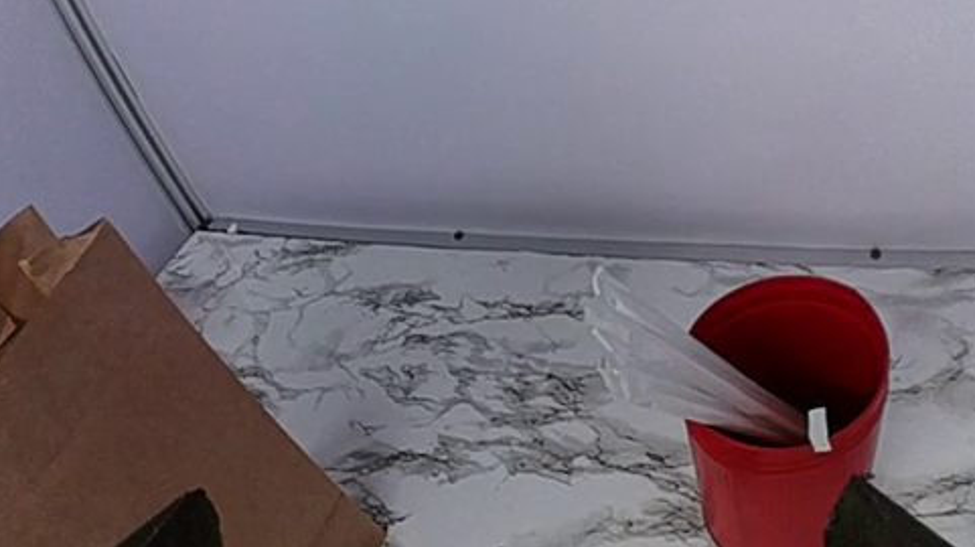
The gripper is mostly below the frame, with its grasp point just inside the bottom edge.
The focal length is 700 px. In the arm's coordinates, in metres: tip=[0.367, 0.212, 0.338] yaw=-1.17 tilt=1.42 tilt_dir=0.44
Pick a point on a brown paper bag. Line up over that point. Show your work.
Brown paper bag: at (37, 446)
Going straight down, the gripper lands: below the image
Error right in the image ≈ -0.227 m
Error up in the image ≈ 0.081 m
Image right, in the arm's axes = (cos(yaw), sin(yaw)) = (cos(-1.17), sin(-1.17)) = (0.390, -0.921)
Image up, in the arm's axes = (-sin(yaw), cos(yaw)) = (0.921, 0.390)
Move = error right × image right + error up × image up = -0.227 × (0.390, -0.921) + 0.081 × (0.921, 0.390) = (-0.014, 0.241) m
Goal = tip + move = (0.367, 0.212) + (-0.014, 0.241) = (0.353, 0.453) m
Distance to move = √((-0.014)² + 0.241²) = 0.241 m
Lined up to begin with (within 0.02 m)? 0.241 ≥ 0.02, so no
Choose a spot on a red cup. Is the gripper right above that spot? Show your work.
Red cup: at (803, 335)
Going straight down, the gripper lands: below the image
Error right in the image ≈ 0.101 m
Error up in the image ≈ 0.196 m
Image right, in the arm's axes = (cos(yaw), sin(yaw)) = (cos(-1.17), sin(-1.17)) = (0.390, -0.921)
Image up, in the arm's axes = (-sin(yaw), cos(yaw)) = (0.921, 0.390)
Move = error right × image right + error up × image up = 0.101 × (0.390, -0.921) + 0.196 × (0.921, 0.390) = (0.220, -0.017) m
Goal = tip + move = (0.367, 0.212) + (0.220, -0.017) = (0.587, 0.195) m
Distance to move = √(0.220² + (-0.017)²) = 0.221 m
Lined up (within 0.02 m)? 0.221 ≥ 0.02, so no
